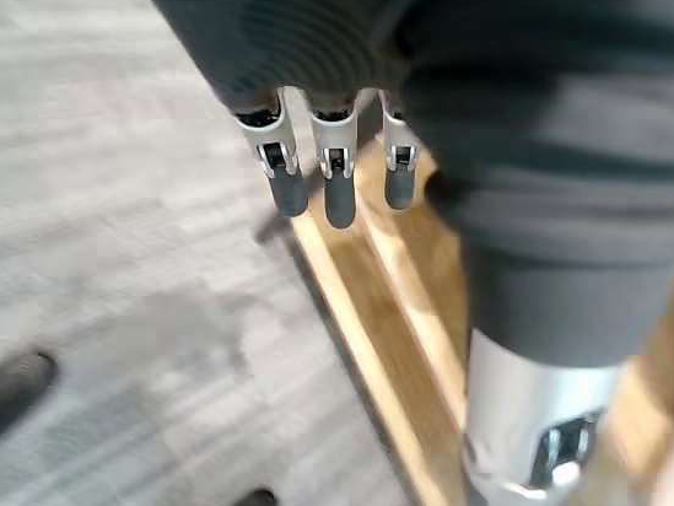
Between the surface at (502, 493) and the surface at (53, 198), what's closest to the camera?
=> the surface at (502, 493)
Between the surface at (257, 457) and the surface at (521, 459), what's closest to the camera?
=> the surface at (521, 459)
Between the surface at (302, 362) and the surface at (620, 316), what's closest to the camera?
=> the surface at (620, 316)
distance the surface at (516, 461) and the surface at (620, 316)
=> 3.6 cm
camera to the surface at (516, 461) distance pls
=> 6.9 cm
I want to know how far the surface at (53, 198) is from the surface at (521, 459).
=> 61.6 cm
